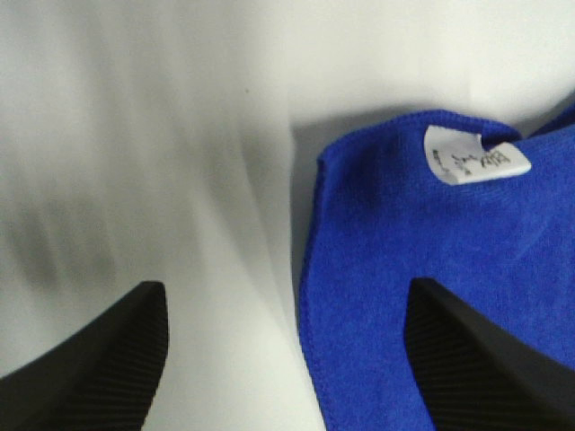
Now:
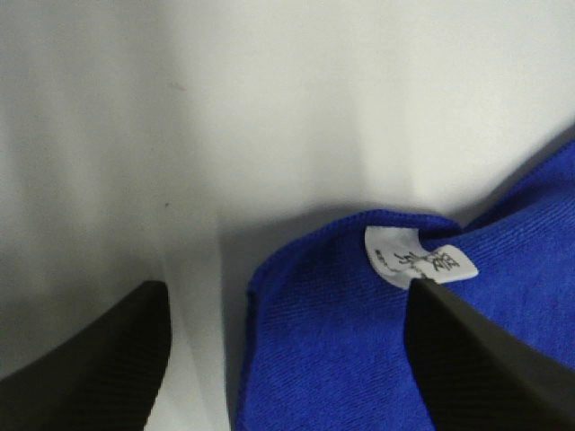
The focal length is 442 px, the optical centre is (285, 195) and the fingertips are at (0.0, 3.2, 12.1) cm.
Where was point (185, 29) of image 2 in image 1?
out of view
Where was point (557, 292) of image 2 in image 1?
out of view
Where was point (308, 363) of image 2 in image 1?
[365, 251]
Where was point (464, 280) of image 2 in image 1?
[512, 176]
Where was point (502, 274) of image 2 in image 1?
[560, 181]
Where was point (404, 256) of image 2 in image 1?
[462, 158]
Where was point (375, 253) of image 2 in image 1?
[432, 152]
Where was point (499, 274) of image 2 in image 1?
[557, 180]
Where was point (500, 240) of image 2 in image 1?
[561, 145]
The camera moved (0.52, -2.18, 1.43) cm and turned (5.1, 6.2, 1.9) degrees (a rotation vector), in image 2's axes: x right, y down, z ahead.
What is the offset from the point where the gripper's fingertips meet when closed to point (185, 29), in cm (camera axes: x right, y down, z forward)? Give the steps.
Same point in image 1: out of view, so can't triangulate
Estimated depth ≈ 11.5 cm
Right of the camera = (x - centre x) * depth / focal length = (185 - 285) * 11.5 / 442 = -2.6 cm
Down from the camera = (y - centre y) * depth / focal length = (29 - 195) * 11.5 / 442 = -4.3 cm
From the fingertips = (right, down, depth) - fingertips = (-2.6, -4.3, 11.5) - (0.0, 3.2, 12.1) = (-2.6, -7.5, -0.6) cm
If I closed now, would that point be between the fingertips? no
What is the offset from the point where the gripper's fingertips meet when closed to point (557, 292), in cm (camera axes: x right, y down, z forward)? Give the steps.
Same point in image 1: out of view, so can't triangulate
Estimated depth ≈ 20.1 cm
Right of the camera ≈ 12.2 cm
Down from the camera ≈ 4.3 cm
From the fingertips = (right, down, depth) - fingertips = (12.2, 4.3, 20.1) - (0.0, 3.2, 12.1) = (12.2, 1.1, 8.0) cm
If I closed now, would that point be between the fingertips? no
